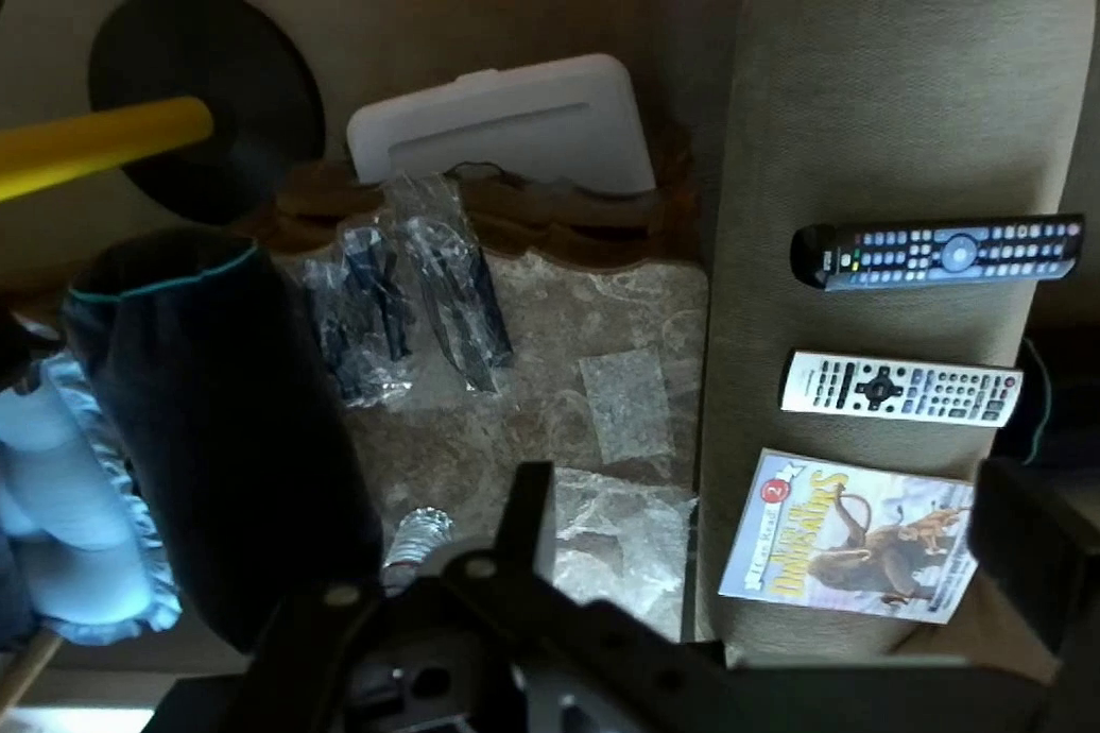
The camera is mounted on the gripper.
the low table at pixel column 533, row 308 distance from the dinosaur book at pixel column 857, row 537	37 cm
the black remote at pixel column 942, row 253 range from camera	56 cm
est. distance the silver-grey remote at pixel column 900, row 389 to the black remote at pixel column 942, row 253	11 cm
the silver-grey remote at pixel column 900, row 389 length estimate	19 cm
